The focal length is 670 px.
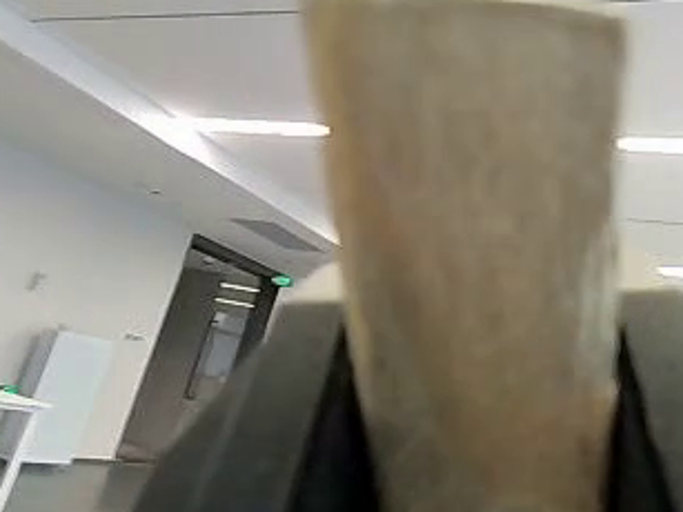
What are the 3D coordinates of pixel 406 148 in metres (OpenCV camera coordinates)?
(0.006, -0.009, 0.058)

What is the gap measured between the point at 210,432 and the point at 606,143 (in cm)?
4.3

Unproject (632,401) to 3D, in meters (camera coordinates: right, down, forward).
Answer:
(0.027, 0.014, 0.060)

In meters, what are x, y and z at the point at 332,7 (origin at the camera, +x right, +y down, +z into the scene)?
(-0.001, -0.021, 0.056)

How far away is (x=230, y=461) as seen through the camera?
60mm

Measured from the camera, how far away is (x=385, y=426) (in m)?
0.066

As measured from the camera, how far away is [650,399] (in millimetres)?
58

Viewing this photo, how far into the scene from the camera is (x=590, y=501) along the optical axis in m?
0.065

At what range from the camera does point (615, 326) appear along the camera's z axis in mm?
62

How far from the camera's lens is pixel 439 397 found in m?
0.064

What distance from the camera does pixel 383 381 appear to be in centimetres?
6.4

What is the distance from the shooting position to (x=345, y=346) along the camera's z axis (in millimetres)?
68

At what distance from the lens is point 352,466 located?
0.066m

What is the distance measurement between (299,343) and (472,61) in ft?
0.106

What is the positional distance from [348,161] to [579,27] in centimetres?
2.3
